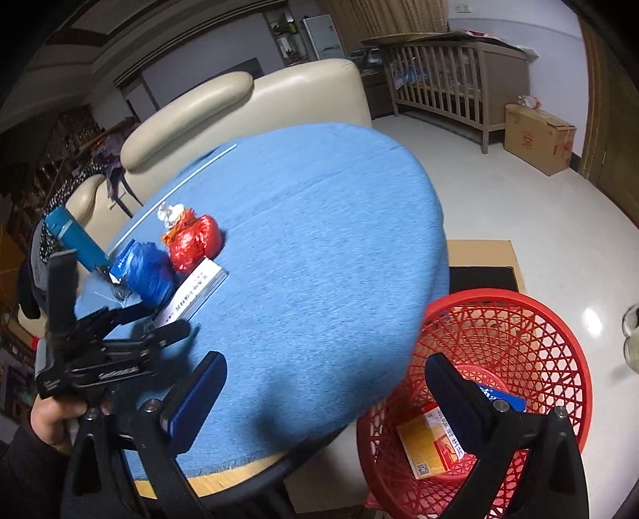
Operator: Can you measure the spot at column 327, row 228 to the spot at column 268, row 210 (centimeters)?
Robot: That's roughly 10.7 cm.
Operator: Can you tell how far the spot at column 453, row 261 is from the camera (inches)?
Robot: Estimated at 15.0 in.
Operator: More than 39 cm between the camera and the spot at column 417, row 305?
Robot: no
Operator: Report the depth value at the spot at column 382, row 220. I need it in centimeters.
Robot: Maybe 24.1 cm.
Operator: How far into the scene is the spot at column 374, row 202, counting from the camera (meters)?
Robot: The depth is 0.264 m.
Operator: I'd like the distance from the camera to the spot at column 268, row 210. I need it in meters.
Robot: Estimated at 0.318 m.
